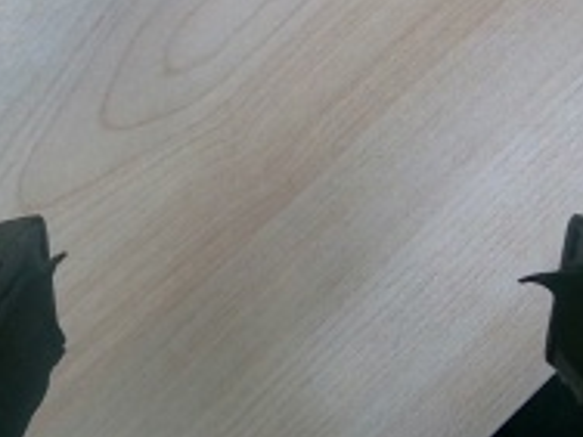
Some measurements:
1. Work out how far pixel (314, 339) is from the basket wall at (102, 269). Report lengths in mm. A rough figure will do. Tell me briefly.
No basket wall in view, so I can't say.
2. Where in the image do you see a wooden table, and how far from the camera (in mm)?
(265, 94), 178 mm
